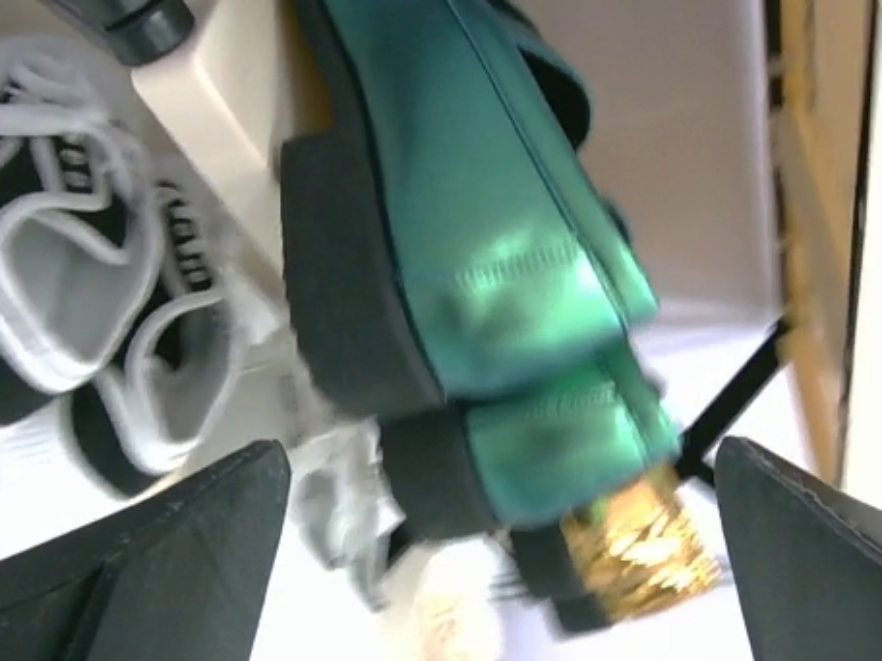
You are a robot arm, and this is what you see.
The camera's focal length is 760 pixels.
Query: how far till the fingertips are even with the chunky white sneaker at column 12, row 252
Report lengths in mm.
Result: Moving straight along its axis, the tool tip reaches the level of the chunky white sneaker at column 12, row 252 after 139 millimetres.
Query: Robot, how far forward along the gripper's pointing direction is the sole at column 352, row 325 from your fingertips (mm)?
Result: The approach-axis offset between the TCP and the sole at column 352, row 325 is 71 millimetres.
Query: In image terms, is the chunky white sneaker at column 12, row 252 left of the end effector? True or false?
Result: True
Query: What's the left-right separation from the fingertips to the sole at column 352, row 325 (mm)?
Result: Measured left/right from the fingertips, the sole at column 352, row 325 sits 43 millimetres to the left.
